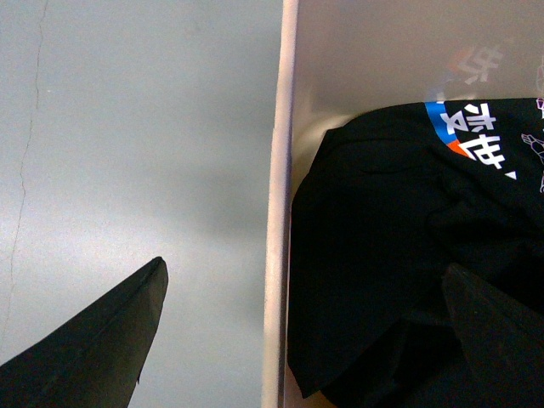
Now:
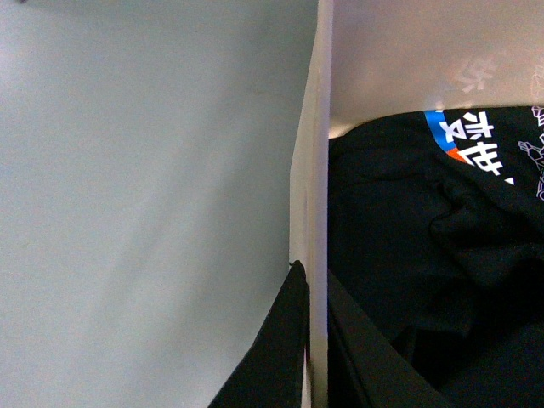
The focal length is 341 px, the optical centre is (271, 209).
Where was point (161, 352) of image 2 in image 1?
hidden
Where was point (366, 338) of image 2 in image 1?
on the gripper
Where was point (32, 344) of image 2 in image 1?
out of view
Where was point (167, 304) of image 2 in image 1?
hidden
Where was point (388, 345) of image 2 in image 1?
on the gripper
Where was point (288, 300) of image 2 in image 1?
on the gripper
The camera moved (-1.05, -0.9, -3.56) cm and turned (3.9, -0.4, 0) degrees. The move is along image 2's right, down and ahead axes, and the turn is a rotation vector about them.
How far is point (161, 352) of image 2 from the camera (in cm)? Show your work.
Match in image 1: hidden, so can't triangulate
Depth by eye ≈ 26.7 cm
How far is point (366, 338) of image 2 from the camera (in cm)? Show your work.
Match in image 1: it moves with the camera, so can't triangulate
Depth by eye ≈ 6.8 cm
